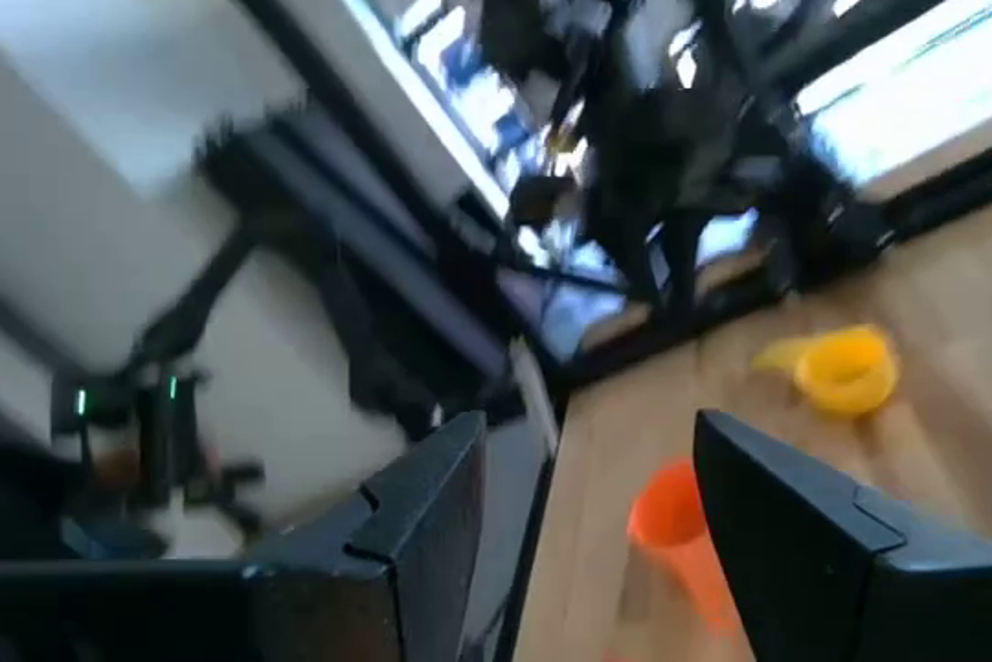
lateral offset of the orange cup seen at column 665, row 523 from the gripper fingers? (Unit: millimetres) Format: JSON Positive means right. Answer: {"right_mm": 88}
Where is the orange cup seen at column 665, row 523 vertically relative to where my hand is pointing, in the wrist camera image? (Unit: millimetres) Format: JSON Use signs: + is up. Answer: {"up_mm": -251}
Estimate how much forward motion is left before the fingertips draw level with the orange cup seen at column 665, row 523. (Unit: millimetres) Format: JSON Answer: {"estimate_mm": 292}
